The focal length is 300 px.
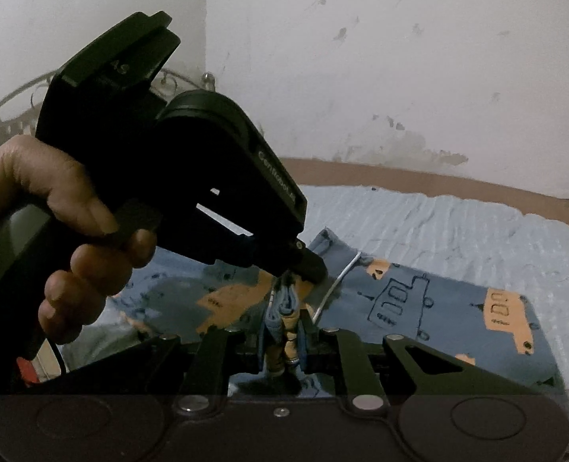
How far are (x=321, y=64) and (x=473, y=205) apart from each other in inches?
49.46

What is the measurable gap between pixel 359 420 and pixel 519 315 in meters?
0.224

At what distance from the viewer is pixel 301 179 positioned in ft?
3.488

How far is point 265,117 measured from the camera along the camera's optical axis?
1688 millimetres

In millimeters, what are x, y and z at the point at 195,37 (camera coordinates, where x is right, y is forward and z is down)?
(-596, 1641, -1325)

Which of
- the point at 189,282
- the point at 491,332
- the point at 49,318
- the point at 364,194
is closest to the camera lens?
the point at 49,318

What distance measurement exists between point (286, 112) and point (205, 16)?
40.39 inches

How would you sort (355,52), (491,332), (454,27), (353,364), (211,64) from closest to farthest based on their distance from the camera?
(353,364) → (491,332) → (454,27) → (355,52) → (211,64)

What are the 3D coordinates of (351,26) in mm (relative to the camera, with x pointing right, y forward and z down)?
(343, 1235, -1055)

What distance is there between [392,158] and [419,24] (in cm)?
71.8

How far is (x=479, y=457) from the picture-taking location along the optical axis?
3.1 cm

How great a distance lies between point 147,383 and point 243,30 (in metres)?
2.004

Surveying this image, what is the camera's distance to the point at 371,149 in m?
1.415

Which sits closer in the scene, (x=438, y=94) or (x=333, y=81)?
(x=438, y=94)

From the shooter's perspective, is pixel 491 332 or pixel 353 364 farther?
pixel 491 332

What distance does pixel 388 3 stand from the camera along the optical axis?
3.559 ft

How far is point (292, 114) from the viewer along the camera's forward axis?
1.587 m

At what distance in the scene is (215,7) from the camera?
159.1 centimetres

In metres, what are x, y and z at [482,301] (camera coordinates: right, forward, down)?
(0.165, 0.202, 0.057)

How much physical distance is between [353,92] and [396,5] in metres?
0.544

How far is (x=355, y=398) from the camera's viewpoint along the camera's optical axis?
54 millimetres

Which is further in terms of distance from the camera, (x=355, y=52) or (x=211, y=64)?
(x=211, y=64)

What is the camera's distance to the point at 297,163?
4.633 feet
